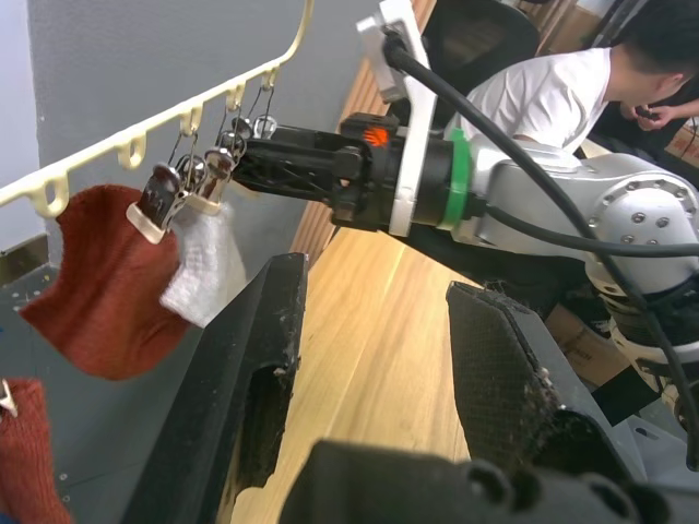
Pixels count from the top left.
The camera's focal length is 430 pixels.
Comparing the seated person at <579, 87> and the surface at <583, 219>, the more distant object is the seated person at <579, 87>.
Of the two, the surface at <666, 179> and the surface at <314, 400>, the one nearest the camera is the surface at <666, 179>.
In camera coordinates, the surface at <371, 419> has a depth of 0.41 metres.
Relative to the camera, the surface at <436, 395> sits at a depth of 0.45 metres.
Judging by eye, the surface at <262, 144> is 0.21 metres from the camera.
Judging by eye, the surface at <401, 400> is 0.43 metres from the camera.
The distance separating the surface at <262, 144> and the seated person at <579, 87> is roughly 0.94 metres.
Going straight from the surface at <371, 419> to the surface at <666, 179> covers 0.31 metres.
